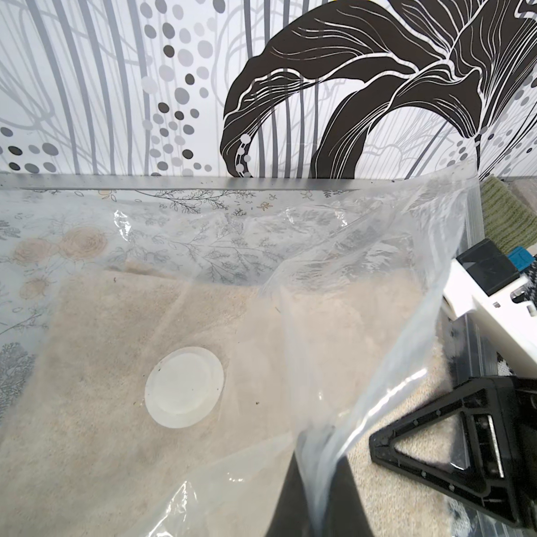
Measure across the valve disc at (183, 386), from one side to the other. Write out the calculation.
Real span ≈ 6.0 cm
Edge pixels: (159, 362), (209, 412)
Span in the image = sqrt((209 - 159)^2 + (412 - 362)^2) = 71 px
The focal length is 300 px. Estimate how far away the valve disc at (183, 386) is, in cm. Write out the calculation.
Depth = focal length * real span / span in the image = 300 * 6.0 / 71 = 25.4 cm
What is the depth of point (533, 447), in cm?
14.1
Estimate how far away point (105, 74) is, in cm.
28.6
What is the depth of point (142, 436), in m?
0.24
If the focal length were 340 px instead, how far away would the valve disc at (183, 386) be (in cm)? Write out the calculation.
Depth = focal length * real span / span in the image = 340 * 6.0 / 71 = 28.7 cm
